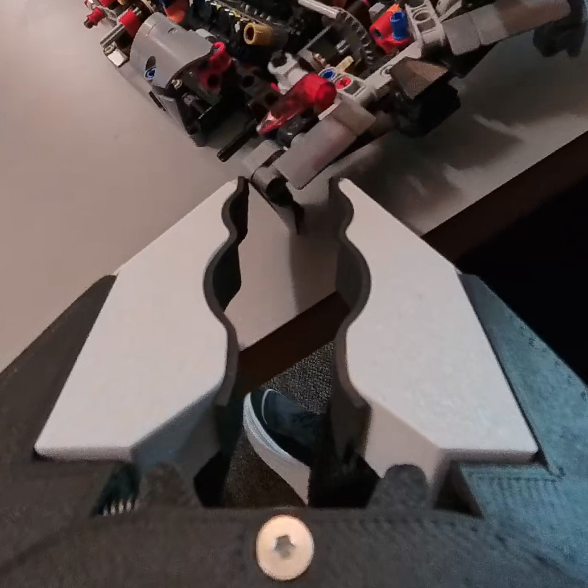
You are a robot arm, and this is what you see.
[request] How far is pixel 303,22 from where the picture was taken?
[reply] 6.4 in
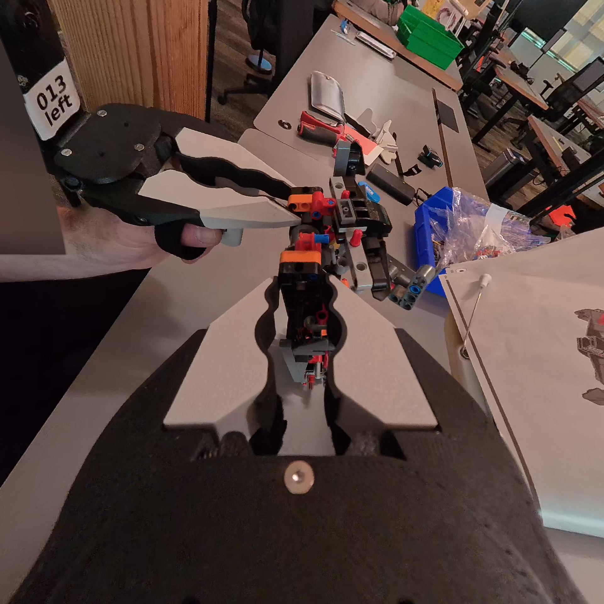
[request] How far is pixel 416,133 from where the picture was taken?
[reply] 35.4 in
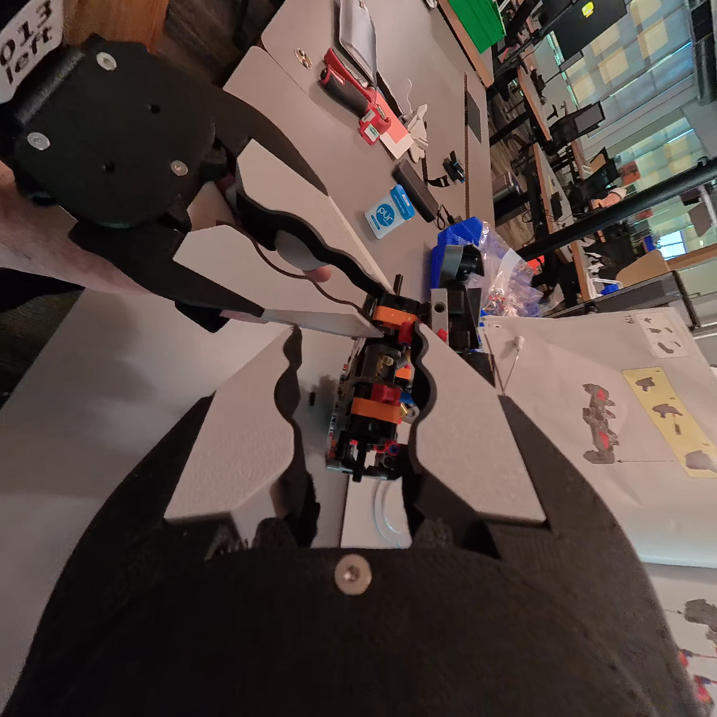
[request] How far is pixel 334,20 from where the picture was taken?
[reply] 25.3 in
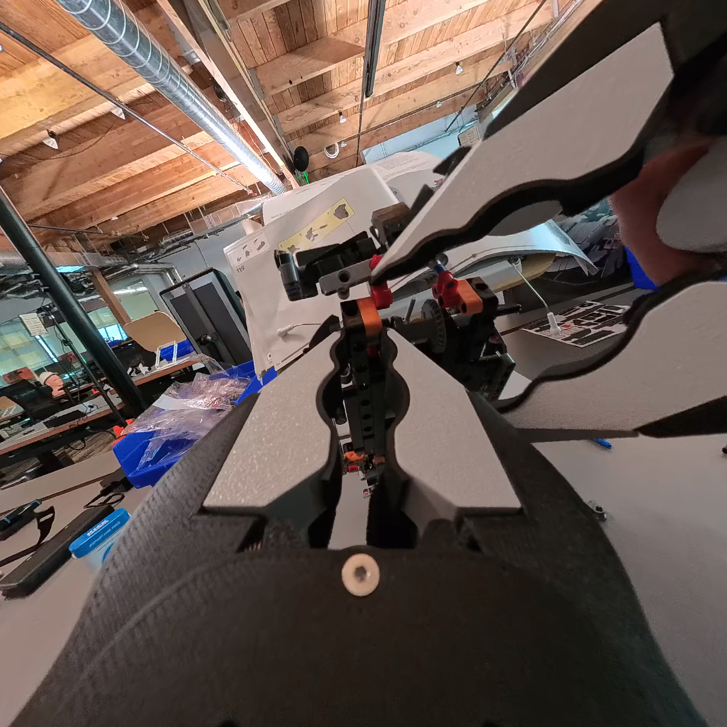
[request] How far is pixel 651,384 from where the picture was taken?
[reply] 3.1 in
